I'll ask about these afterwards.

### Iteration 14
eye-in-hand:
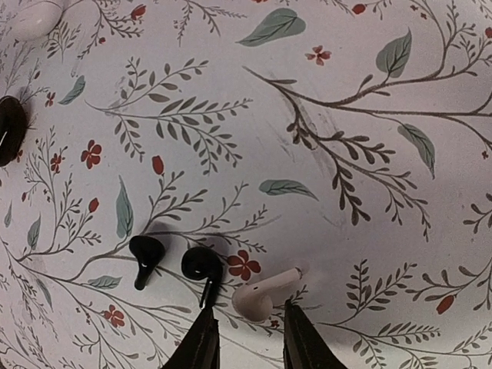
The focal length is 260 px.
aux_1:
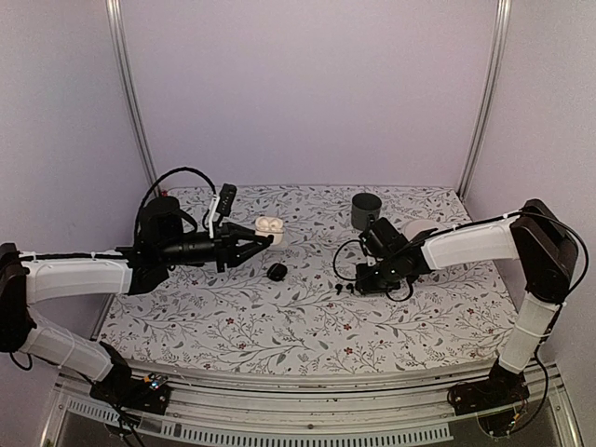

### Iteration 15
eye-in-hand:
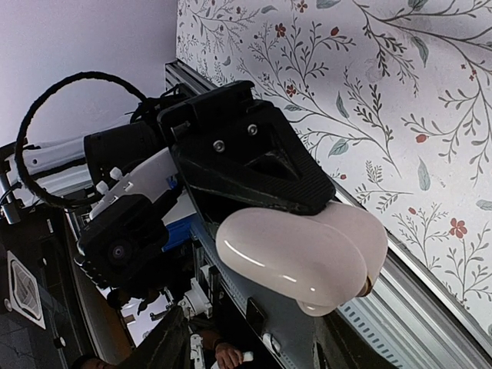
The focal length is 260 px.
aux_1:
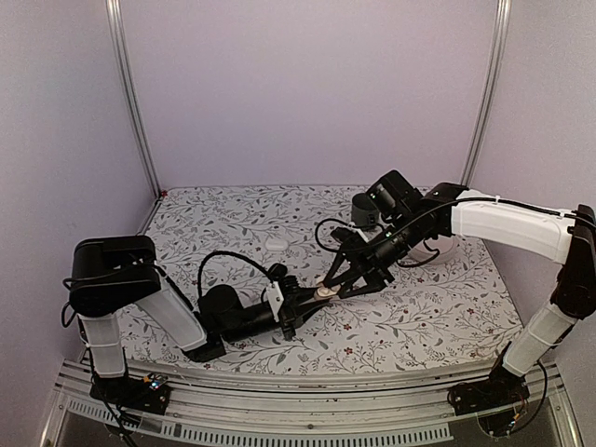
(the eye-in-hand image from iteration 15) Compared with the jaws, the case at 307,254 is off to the right.
